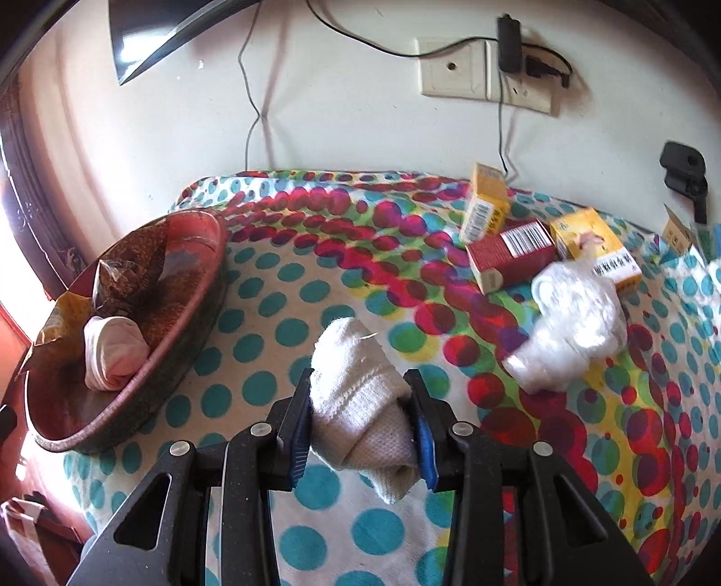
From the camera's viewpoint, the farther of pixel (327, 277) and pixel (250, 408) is pixel (327, 277).
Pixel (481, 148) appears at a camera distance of 29.9 centimetres.
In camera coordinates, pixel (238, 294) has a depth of 22.1 centimetres.
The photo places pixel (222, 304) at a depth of 21.4 centimetres.
